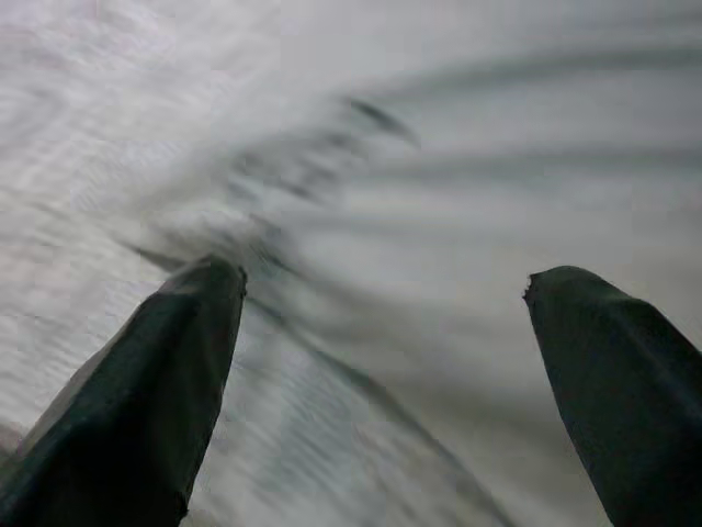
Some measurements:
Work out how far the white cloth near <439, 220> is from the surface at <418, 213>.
Looks like 0.9 cm.

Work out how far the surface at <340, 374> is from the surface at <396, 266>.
Looks like 12.1 cm.

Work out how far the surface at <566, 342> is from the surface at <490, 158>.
Looks like 10.8 cm.

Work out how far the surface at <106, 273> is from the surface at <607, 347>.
Looks like 33.3 cm.

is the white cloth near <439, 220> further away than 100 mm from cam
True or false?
true

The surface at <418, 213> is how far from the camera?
Estimated at 17.7 cm.

